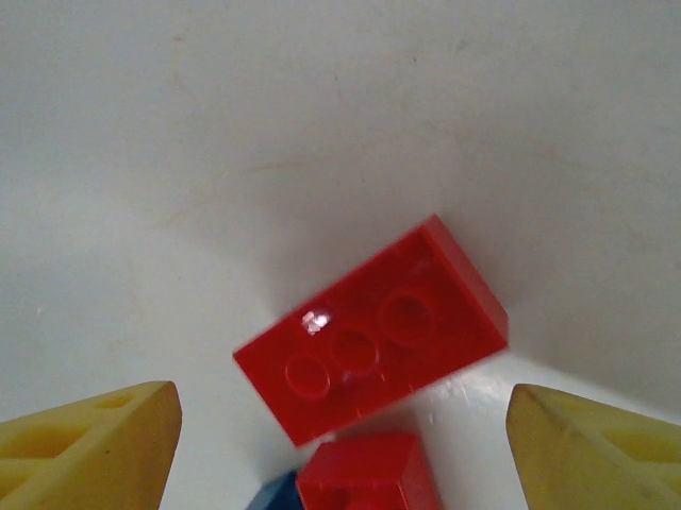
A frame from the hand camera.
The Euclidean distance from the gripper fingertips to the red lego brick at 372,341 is 1.6 cm.
